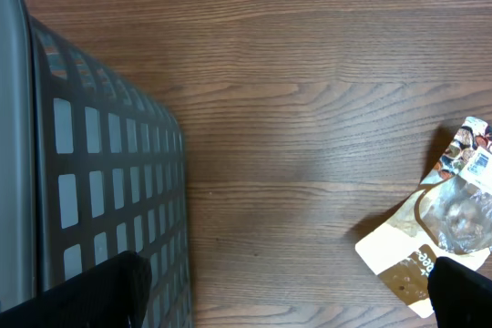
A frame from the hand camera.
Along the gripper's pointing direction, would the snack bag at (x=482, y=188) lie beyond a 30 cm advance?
No

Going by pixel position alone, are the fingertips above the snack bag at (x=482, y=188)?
No

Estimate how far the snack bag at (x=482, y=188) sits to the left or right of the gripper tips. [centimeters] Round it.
right by 20

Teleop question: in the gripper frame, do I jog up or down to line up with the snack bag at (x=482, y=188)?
down

